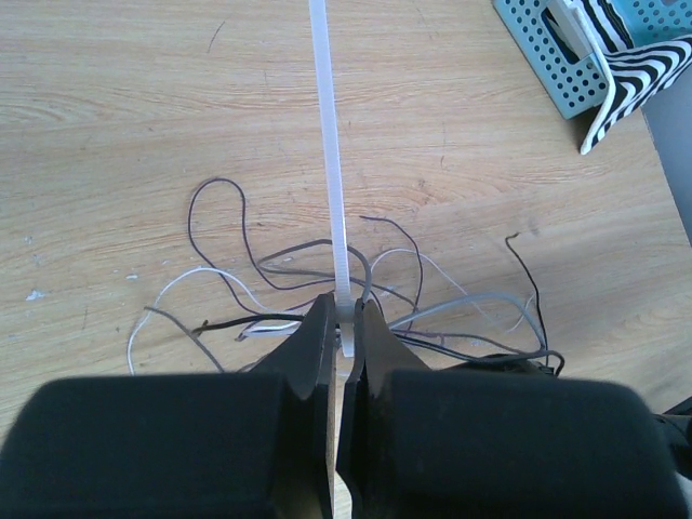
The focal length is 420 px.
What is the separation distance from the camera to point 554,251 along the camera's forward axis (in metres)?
0.529

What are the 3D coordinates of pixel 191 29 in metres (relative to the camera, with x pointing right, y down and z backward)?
(-0.149, -0.223, -0.404)

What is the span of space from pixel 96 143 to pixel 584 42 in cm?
54.4

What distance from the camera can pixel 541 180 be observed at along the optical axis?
545 mm

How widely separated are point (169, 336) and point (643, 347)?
58.2 centimetres

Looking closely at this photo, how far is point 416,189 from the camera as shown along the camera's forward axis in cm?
46.8

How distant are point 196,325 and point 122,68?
237 millimetres

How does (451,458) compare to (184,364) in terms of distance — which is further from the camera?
(184,364)

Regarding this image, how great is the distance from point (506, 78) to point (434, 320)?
0.348 m

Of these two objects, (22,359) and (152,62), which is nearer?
(22,359)

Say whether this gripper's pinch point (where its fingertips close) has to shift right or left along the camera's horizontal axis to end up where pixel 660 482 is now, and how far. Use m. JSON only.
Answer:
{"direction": "right", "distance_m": 0.028}

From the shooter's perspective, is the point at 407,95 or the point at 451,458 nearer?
the point at 451,458

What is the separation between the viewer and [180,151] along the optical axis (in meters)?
0.377

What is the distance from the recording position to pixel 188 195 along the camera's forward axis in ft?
1.222

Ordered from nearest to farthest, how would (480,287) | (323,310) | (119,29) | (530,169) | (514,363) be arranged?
(323,310) → (514,363) → (119,29) → (480,287) → (530,169)

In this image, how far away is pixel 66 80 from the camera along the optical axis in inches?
13.88

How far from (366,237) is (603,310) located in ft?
1.123

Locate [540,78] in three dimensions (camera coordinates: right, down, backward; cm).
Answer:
(26.7, -25.1, -57.8)

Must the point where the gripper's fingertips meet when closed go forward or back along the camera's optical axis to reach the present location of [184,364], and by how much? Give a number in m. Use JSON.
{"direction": "forward", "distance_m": 0.194}

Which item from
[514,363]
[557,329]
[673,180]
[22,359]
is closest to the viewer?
[514,363]

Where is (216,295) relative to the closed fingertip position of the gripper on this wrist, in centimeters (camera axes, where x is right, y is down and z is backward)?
(-10.6, 1.2, -21.5)

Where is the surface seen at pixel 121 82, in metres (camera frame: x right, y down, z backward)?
(-0.198, -0.157, -0.369)

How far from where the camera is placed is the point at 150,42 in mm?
386

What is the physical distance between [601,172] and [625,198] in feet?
0.176

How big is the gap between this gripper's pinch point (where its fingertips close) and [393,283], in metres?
0.289

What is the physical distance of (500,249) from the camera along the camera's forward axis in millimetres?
496

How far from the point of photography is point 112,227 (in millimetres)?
344
